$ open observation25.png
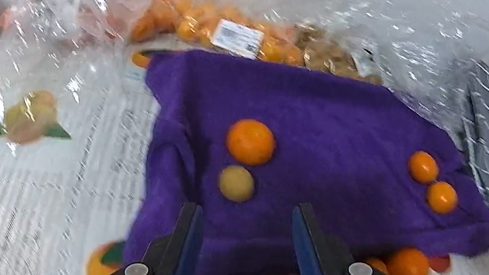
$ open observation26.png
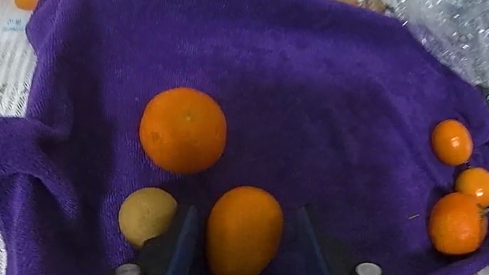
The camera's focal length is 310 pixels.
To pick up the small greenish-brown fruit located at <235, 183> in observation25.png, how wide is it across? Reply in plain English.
roughly 0.027 m
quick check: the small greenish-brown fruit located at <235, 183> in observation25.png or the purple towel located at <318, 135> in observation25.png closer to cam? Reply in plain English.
The small greenish-brown fruit is closer to the camera.
